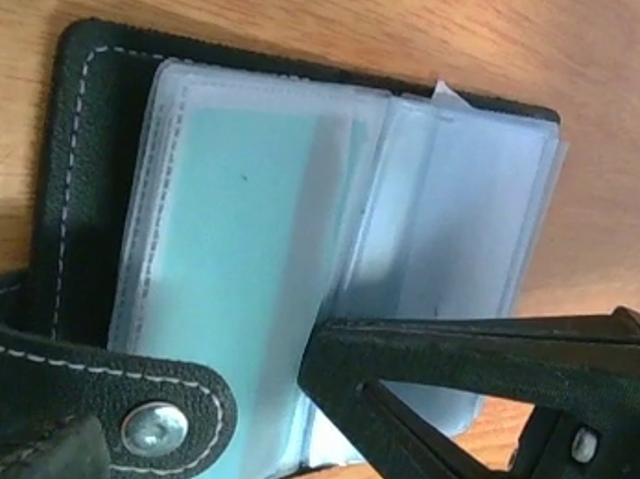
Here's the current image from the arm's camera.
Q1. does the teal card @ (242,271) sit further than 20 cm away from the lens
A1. Nope

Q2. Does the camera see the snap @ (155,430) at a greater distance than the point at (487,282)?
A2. Nope

